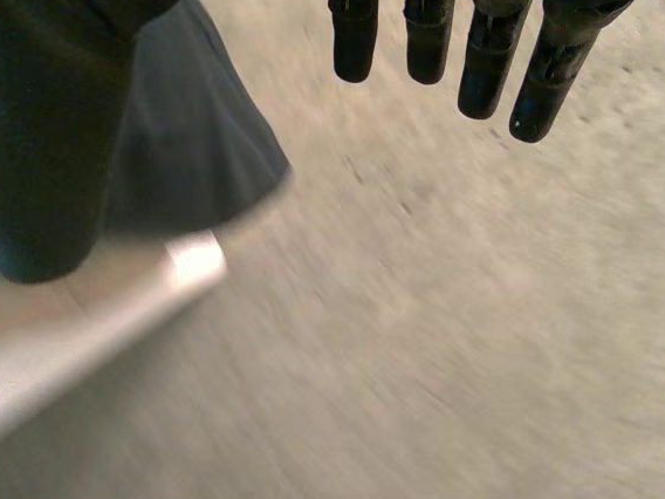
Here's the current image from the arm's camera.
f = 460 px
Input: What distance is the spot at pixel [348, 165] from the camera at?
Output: 0.600 m.
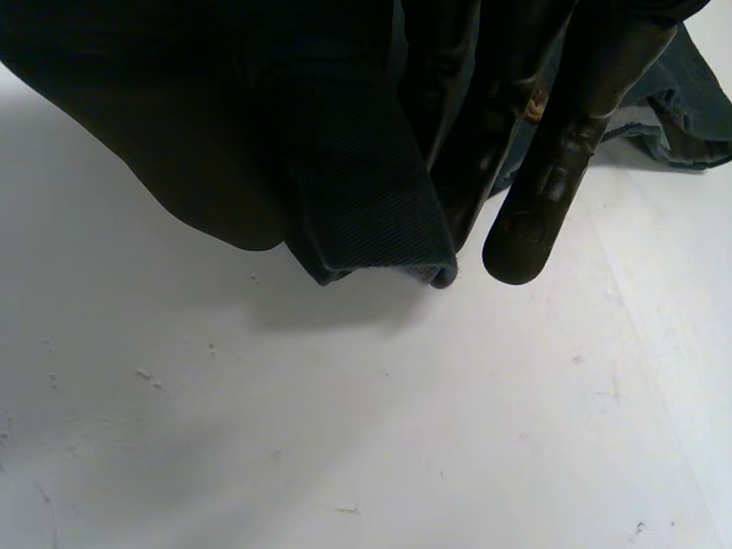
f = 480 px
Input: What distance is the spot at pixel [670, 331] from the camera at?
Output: 0.241 m.
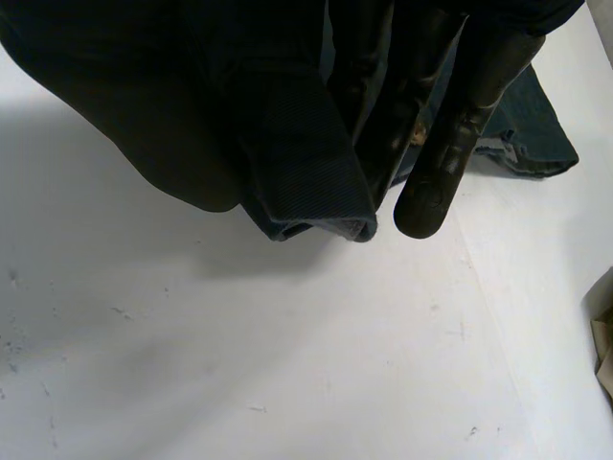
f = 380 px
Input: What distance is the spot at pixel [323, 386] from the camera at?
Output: 0.160 m.
